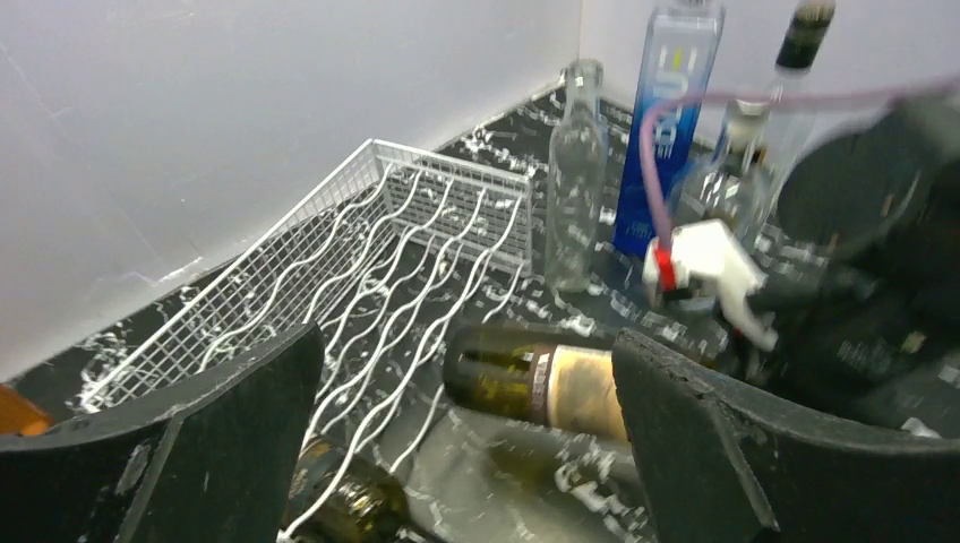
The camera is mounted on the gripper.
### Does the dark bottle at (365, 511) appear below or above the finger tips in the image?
Below

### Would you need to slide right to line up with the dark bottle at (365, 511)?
No

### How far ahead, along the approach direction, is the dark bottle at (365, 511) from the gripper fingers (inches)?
0.6 inches

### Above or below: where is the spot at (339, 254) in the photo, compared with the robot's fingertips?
Above

